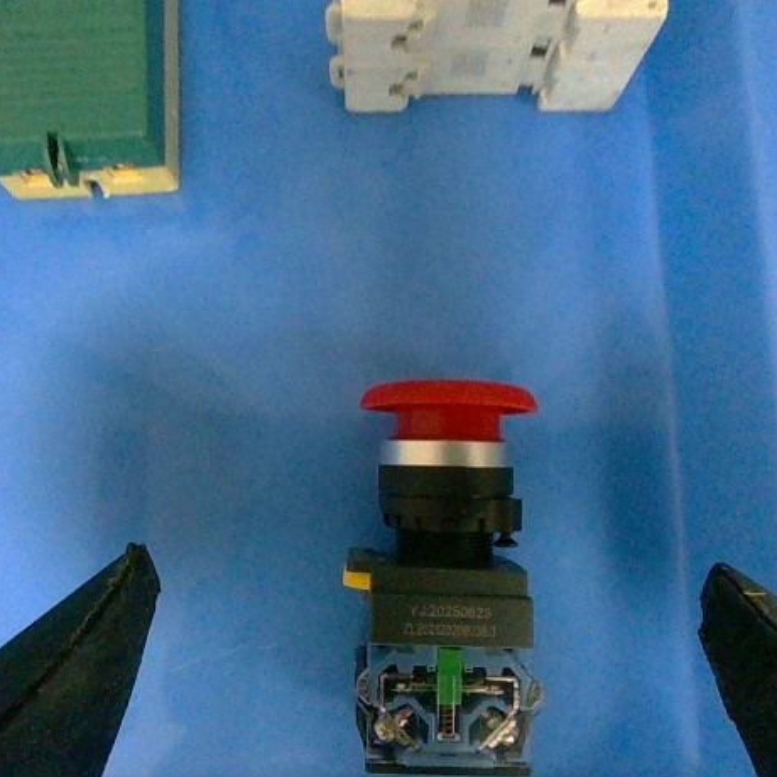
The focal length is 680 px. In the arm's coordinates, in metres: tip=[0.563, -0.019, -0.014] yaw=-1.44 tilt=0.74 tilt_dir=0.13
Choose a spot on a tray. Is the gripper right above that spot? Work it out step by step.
Tray: pixel (239, 421)
Spot straight below the gripper: (400, 559)
Error right in the picture ≈ -0.038 m
Error up in the picture ≈ 0.034 m
Picture right, in the arm's axes = (cos(yaw), sin(yaw)) = (cos(-1.44), sin(-1.44)) = (0.130, -0.991)
Picture up, in the arm's axes = (-sin(yaw), cos(yaw)) = (0.991, 0.130)
Move = error right × picture right + error up × picture up = -0.038 × (0.130, -0.991) + 0.034 × (0.991, 0.130) = (0.029, 0.042) m
New position = tip + move = (0.563, -0.019) + (0.029, 0.042) = (0.592, 0.023) m
Length of the move = √(0.029² + 0.042²) = 0.051 m
Lined up (within 0.02 m)? 0.051 ≥ 0.02, so no
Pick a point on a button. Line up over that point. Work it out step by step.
Button: pixel (445, 593)
Spot straight below the gripper: (400, 559)
Error right in the picture ≈ 0.009 m
Error up in the picture ≈ -0.006 m
Picture right, in the arm's axes = (cos(yaw), sin(yaw)) = (cos(-1.44), sin(-1.44)) = (0.130, -0.991)
Picture up, in the arm's axes = (-sin(yaw), cos(yaw)) = (0.991, 0.130)
Move = error right × picture right + error up × picture up = 0.009 × (0.130, -0.991) + (-0.006) × (0.991, 0.130) = (-0.005, -0.010) m
New position = tip + move = (0.563, -0.019) + (-0.005, -0.010) = (0.558, -0.029) m
Length of the move = √((-0.005)² + (-0.010)²) = 0.011 m
Already lined up (within 0.02 m)? 0.011 < 0.02, so yes
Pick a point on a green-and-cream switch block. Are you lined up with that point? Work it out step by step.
Green-and-cream switch block: pixel (70, 95)
Spot straight below the gripper: (400, 559)
Error right in the picture ≈ -0.075 m
Error up in the picture ≈ 0.102 m
Picture right, in the arm's axes = (cos(yaw), sin(yaw)) = (cos(-1.44), sin(-1.44)) = (0.130, -0.991)
Picture up, in the arm's axes = (-sin(yaw), cos(yaw)) = (0.991, 0.130)
Move = error right × picture right + error up × picture up = -0.075 × (0.130, -0.991) + 0.102 × (0.991, 0.130) = (0.091, 0.088) m
New position = tip + move = (0.563, -0.019) + (0.091, 0.088) = (0.654, 0.069) m
Length of the move = √(0.091² + 0.088²) = 0.127 m
Lined up (within 0.02 m)? 0.127 ≥ 0.02, so no
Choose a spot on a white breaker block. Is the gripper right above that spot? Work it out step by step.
White breaker block: pixel (494, 51)
Spot straight below the gripper: (400, 559)
Error right in the picture ≈ 0.023 m
Error up in the picture ≈ 0.121 m
Picture right, in the arm's axes = (cos(yaw), sin(yaw)) = (cos(-1.44), sin(-1.44)) = (0.130, -0.991)
Picture up, in the arm's axes = (-sin(yaw), cos(yaw)) = (0.991, 0.130)
Move = error right × picture right + error up × picture up = 0.023 × (0.130, -0.991) + 0.121 × (0.991, 0.130) = (0.123, -0.007) m
New position = tip + move = (0.563, -0.019) + (0.123, -0.007) = (0.686, -0.026) m
Length of the move = √(0.123² + (-0.007)²) = 0.123 m
Lined up (within 0.02 m)? 0.123 ≥ 0.02, so no
